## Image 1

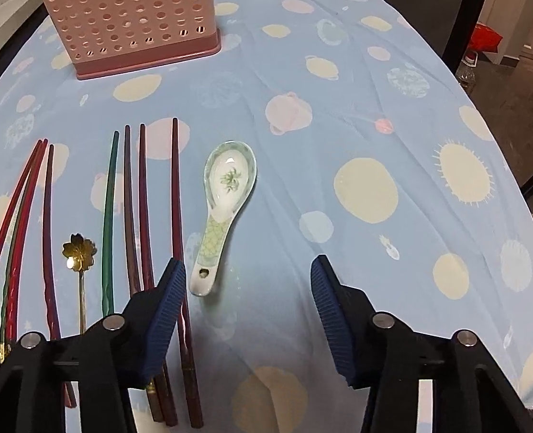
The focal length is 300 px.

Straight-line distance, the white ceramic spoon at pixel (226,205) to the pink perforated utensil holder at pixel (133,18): 217 mm.
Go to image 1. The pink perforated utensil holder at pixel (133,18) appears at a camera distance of 227 mm.
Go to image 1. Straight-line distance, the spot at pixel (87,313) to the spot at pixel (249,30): 339 mm.
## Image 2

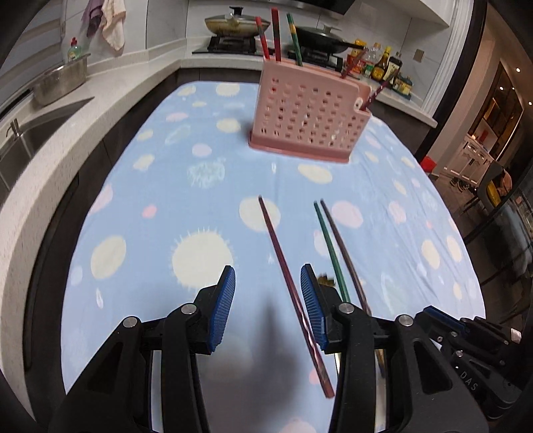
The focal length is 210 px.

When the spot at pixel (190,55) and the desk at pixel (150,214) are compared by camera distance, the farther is the spot at pixel (190,55).
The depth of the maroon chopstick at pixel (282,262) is 206 mm.
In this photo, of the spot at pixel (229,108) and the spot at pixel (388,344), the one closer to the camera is the spot at pixel (388,344).
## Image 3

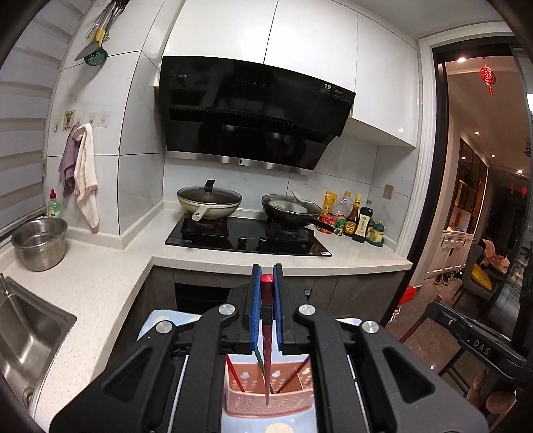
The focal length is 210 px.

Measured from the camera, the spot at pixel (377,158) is 1338 mm away.
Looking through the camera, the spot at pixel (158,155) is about 970 mm away.
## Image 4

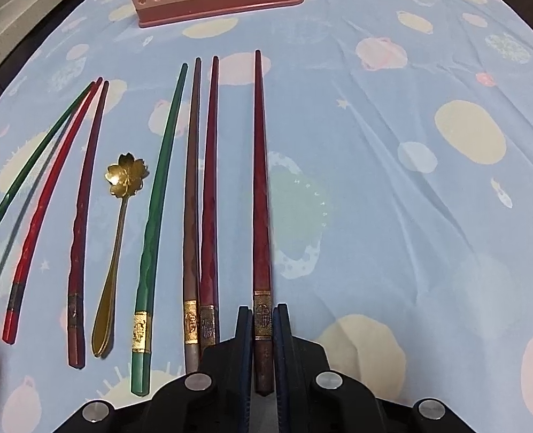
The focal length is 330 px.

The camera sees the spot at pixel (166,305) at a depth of 148 mm.
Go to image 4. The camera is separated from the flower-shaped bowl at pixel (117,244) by 170 mm.
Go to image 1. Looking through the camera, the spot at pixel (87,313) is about 170 mm away.
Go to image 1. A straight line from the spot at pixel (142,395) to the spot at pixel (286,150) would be 203 mm long.
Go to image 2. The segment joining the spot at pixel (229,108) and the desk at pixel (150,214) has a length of 294 mm.
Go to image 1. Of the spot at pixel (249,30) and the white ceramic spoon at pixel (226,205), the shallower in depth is the white ceramic spoon at pixel (226,205).
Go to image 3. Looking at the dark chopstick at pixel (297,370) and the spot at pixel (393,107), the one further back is the spot at pixel (393,107).
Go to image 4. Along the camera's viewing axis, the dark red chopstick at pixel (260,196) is 171 mm out.
